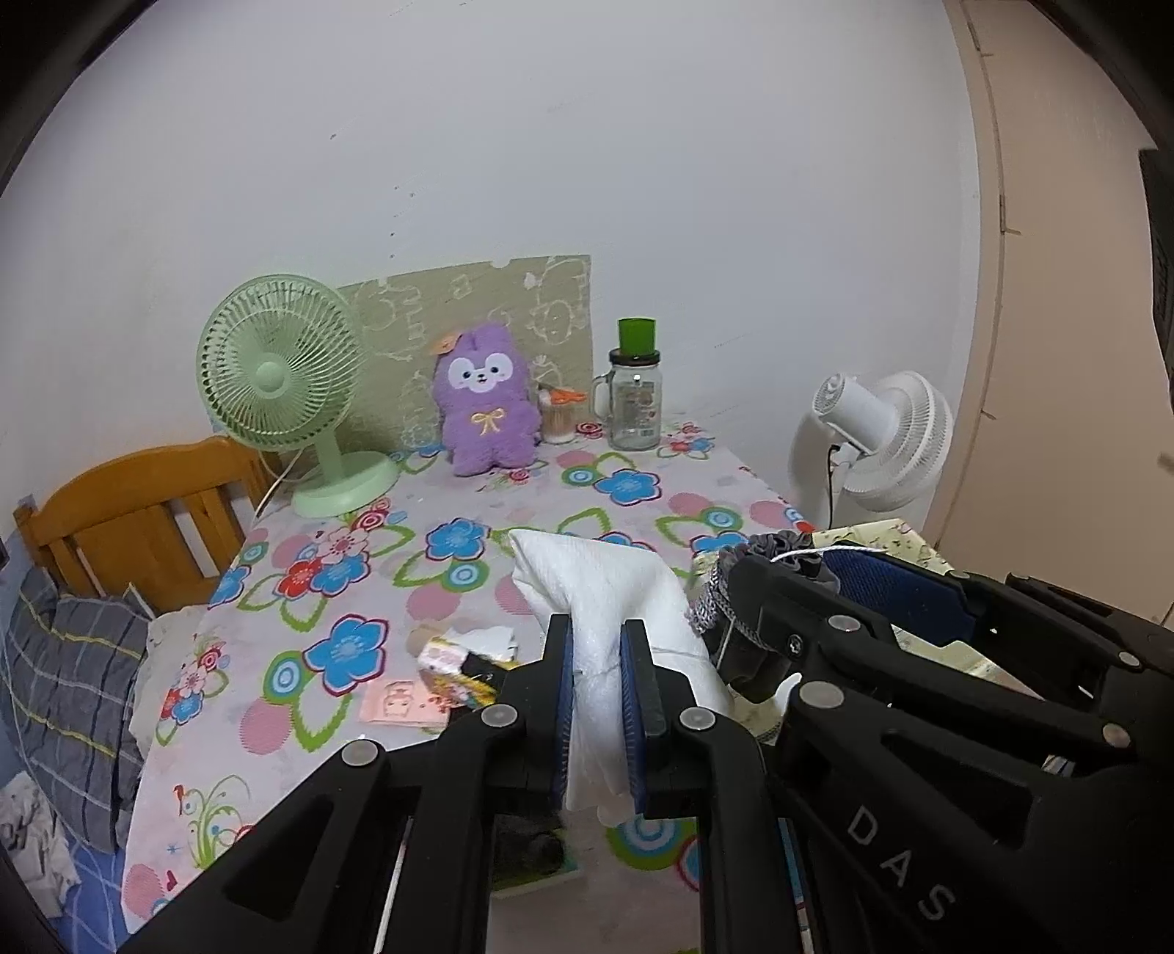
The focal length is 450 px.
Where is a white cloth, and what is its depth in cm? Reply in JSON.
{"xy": [605, 584], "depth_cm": 13.2}
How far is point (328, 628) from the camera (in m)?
0.361
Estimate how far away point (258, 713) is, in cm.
27.2
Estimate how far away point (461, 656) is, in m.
0.272
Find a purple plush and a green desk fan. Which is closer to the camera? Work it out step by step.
Purple plush: at (478, 385), depth ≈ 58.3 cm
Green desk fan: at (279, 346), depth ≈ 37.3 cm
Comparison: 37.3 < 58.3
Answer: green desk fan
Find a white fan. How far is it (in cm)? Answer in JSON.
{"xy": [894, 425], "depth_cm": 68.5}
